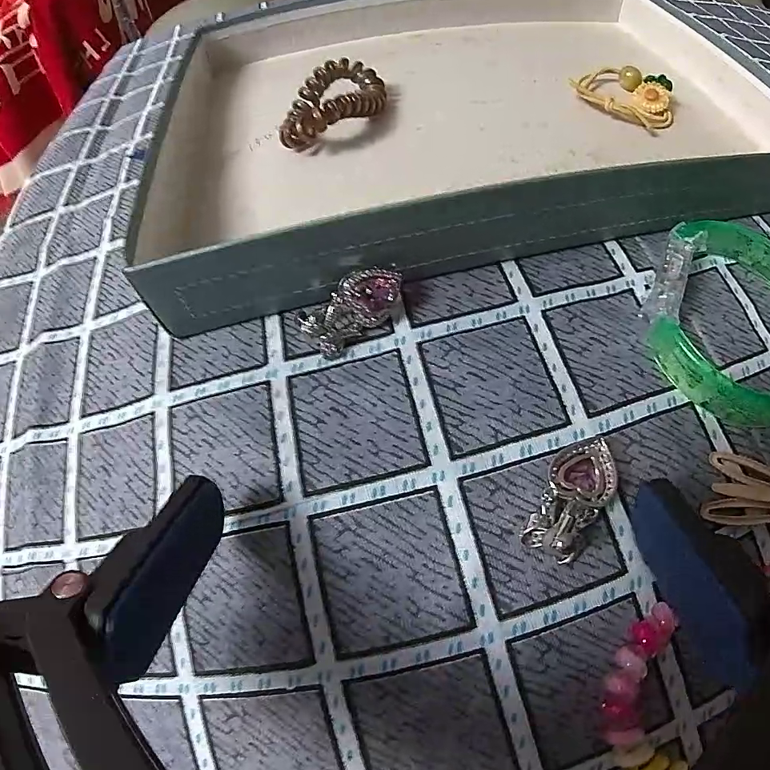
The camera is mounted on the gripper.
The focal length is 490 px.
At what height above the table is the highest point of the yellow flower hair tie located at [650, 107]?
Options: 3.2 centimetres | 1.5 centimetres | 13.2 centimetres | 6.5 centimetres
1.5 centimetres

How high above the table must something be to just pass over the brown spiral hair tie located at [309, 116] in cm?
2.5 centimetres

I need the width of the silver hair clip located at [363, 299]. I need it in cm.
1.6 centimetres

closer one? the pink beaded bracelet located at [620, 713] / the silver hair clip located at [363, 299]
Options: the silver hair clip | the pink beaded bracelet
the pink beaded bracelet

